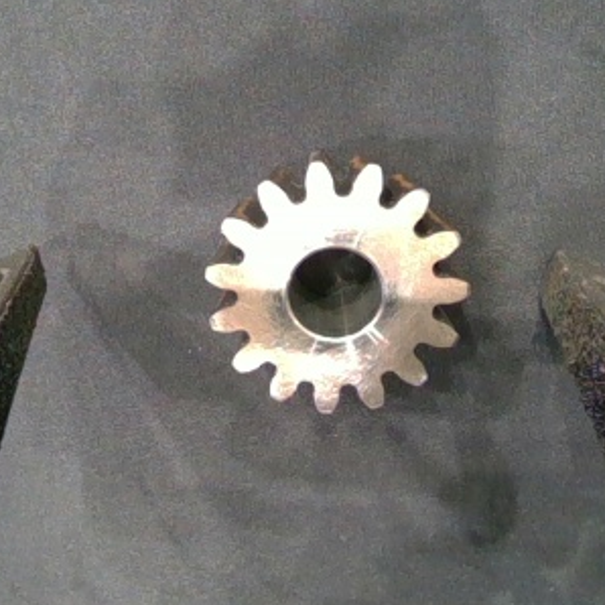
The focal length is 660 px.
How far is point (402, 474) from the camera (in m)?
0.141
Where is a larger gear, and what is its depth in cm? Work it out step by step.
Pixel: (333, 283)
Opposite edges: (322, 164), (349, 383)
Size in pixels = sqrt((349 - 322)^2 + (383 - 164)^2) = 221 px
True size ≈ 3.8 cm
Distance = focal length * true size / size in pixels = 660 * 3.8 / 221 = 11.3 cm
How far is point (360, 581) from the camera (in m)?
0.150
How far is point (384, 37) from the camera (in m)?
0.117
